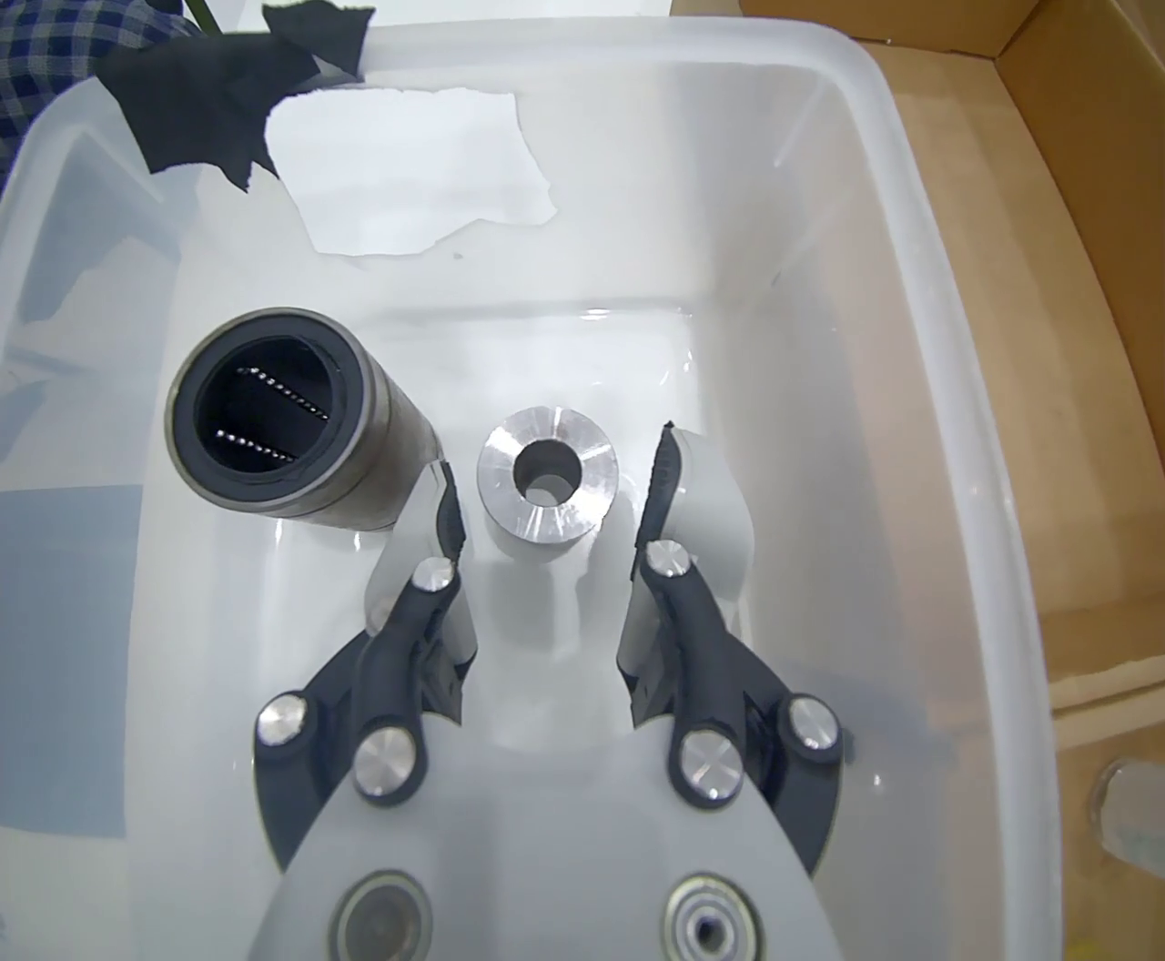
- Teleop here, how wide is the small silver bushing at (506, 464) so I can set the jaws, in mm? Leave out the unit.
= 38
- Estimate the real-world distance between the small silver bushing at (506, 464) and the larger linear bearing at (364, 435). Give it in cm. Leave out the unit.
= 3.6
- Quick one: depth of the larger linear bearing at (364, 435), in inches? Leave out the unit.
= 4.0
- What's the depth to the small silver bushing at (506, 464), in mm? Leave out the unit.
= 119
